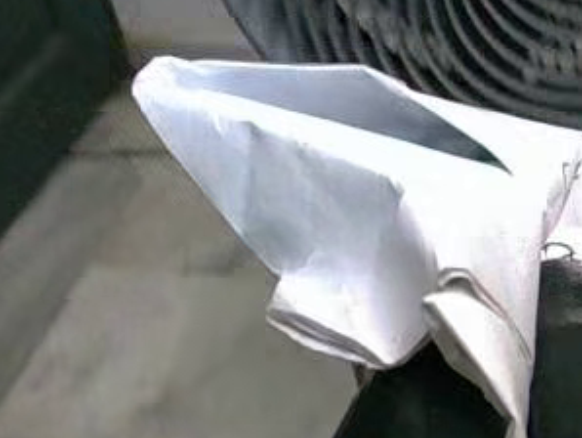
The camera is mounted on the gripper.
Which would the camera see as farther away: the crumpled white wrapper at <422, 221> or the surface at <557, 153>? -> surface at <557, 153>
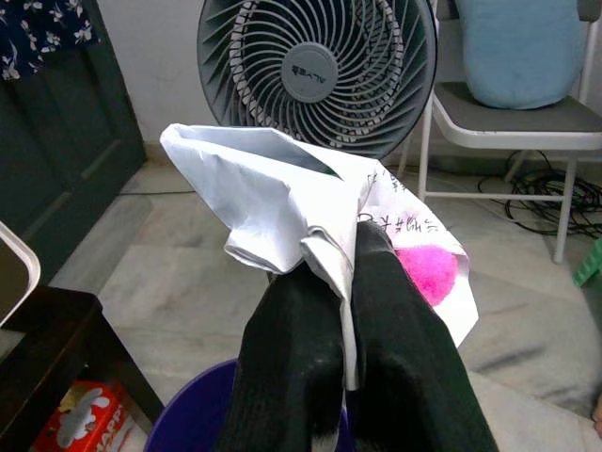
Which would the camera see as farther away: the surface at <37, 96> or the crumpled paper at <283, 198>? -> surface at <37, 96>
